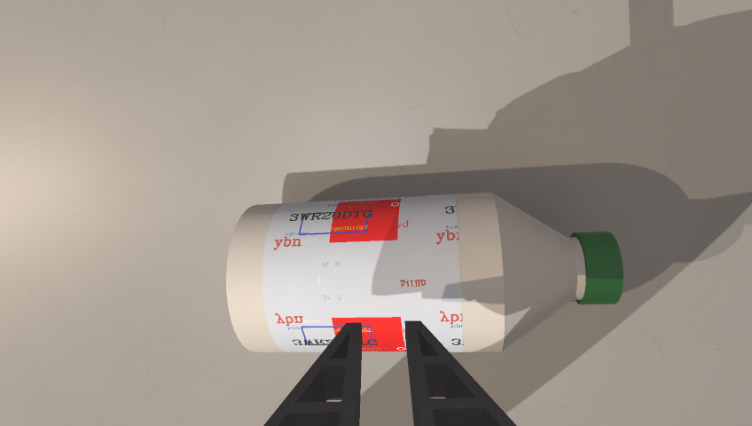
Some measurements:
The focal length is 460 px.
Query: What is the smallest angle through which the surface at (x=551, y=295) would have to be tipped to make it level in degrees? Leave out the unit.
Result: 35
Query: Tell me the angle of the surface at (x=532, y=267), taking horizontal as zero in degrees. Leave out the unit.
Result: 40
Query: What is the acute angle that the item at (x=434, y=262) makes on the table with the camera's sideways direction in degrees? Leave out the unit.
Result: 5
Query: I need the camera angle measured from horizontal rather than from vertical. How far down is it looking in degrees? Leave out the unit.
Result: 74
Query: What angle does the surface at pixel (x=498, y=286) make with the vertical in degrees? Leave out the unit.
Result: 80
